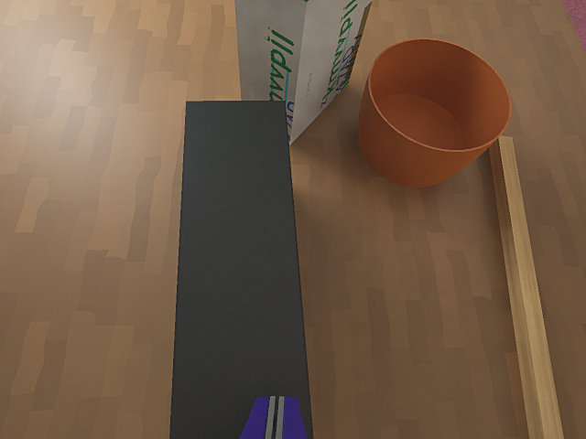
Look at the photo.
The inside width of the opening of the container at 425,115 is 8.6 cm.
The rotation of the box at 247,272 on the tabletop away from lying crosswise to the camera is 86 deg.
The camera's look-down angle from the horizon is 66 deg.
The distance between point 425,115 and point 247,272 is 19.7 cm.
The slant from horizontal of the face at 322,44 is 90 deg.
